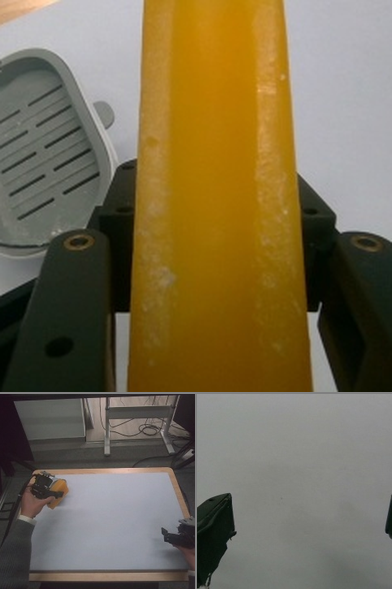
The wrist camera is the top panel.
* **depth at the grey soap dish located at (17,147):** 0.21 metres
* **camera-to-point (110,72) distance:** 0.27 metres
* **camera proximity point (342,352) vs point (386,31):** point (342,352)
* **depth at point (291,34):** 0.30 metres
